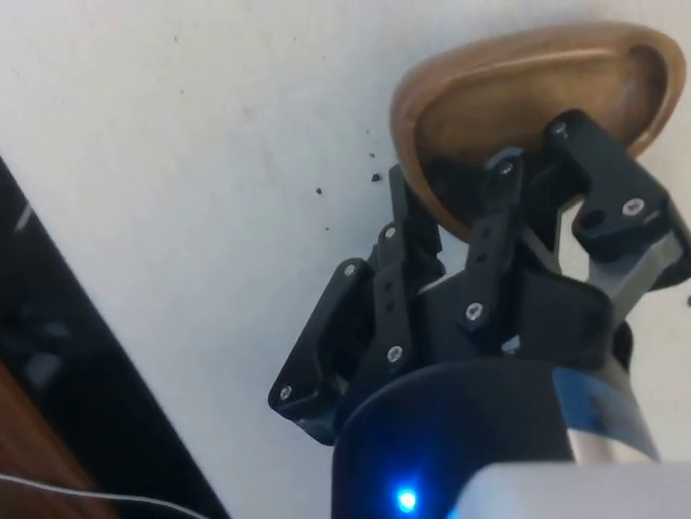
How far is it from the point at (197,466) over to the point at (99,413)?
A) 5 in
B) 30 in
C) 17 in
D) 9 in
A)
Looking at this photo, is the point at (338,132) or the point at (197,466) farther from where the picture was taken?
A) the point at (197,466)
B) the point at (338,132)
A)
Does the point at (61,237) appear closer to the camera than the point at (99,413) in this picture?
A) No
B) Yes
B)
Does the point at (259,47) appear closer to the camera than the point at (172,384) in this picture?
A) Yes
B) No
A)
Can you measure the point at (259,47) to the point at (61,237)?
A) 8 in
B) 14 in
A)
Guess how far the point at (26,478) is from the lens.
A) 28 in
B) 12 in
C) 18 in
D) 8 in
A)
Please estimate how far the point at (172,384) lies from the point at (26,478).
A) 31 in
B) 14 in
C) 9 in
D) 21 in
B)
